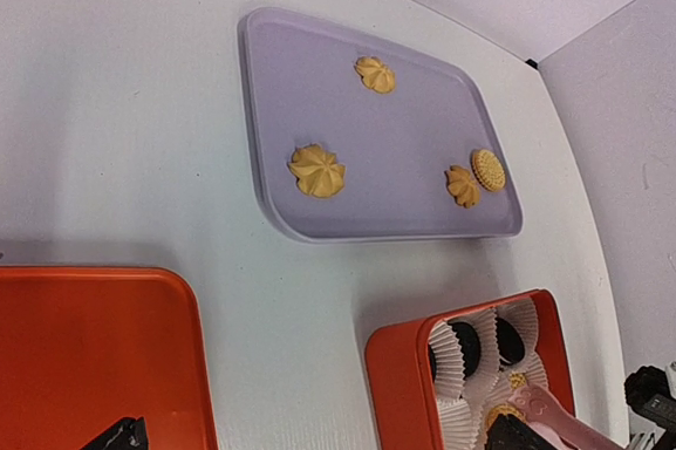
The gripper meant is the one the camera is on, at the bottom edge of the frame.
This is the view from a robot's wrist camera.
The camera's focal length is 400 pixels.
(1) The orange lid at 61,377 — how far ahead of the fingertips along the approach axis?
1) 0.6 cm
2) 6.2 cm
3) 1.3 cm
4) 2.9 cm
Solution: 2
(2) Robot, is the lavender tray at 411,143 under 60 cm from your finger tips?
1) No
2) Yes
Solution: 2
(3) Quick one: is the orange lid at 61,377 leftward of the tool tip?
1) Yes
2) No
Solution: 1
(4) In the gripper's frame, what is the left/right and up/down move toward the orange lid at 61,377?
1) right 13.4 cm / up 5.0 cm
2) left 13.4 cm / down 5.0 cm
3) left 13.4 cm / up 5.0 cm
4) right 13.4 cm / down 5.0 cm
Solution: 2
